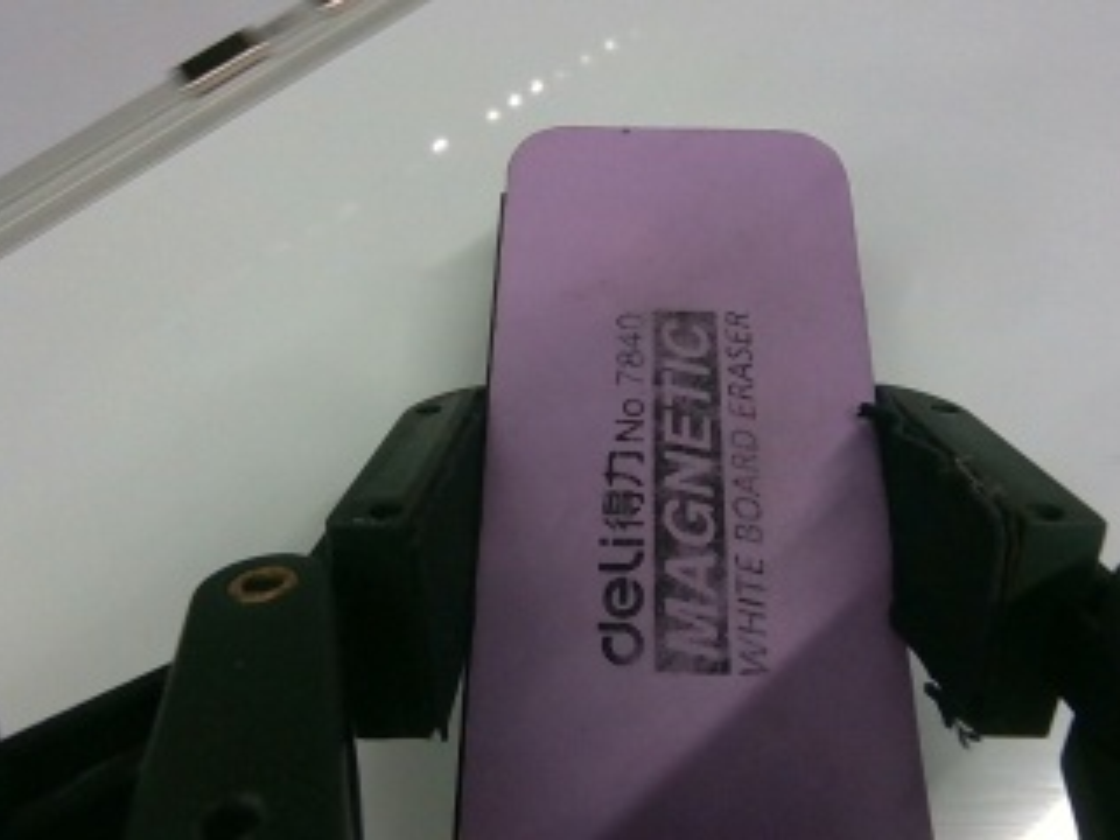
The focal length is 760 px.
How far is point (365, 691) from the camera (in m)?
0.072
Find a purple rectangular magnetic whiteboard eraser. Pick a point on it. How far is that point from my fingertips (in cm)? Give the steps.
Where the fingertips would meet: pixel (670, 471), depth ≈ 11.4 cm
Purple rectangular magnetic whiteboard eraser: pixel (691, 705), depth ≈ 7.7 cm
Ahead = object depth - fingertip depth = 7.7 - 11.4 = -3.7 cm
Right of the fingertips ≈ -0.1 cm
Down from the fingertips ≈ 2.1 cm
Straight-line distance = √(ahead² + right² + down²) = √((-3.7)² + (-0.1)² + 2.1²) = 4.3 cm
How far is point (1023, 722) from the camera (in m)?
0.070
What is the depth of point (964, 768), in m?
0.106
